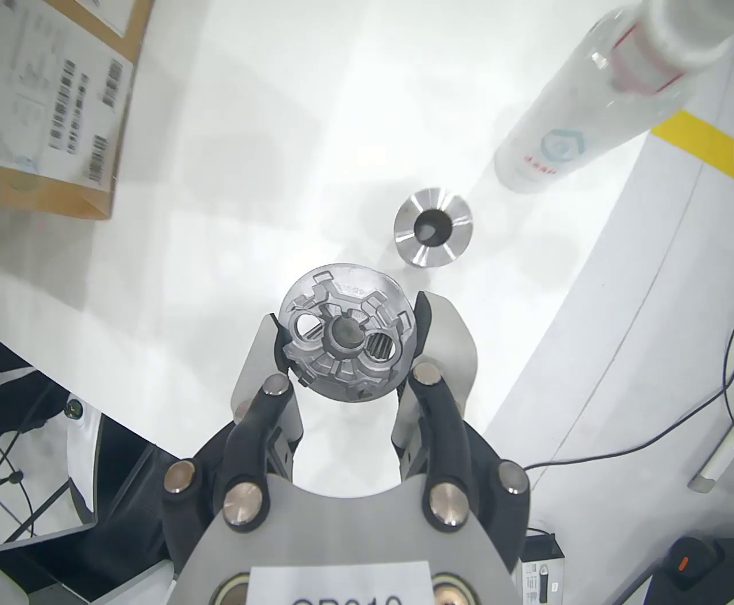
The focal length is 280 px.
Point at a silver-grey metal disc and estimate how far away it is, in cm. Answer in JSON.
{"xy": [434, 223], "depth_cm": 14.0}
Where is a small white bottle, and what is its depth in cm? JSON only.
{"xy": [633, 70], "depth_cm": 6.7}
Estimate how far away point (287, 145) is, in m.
0.192
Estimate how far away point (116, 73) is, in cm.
18.0
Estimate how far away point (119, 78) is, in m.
0.184
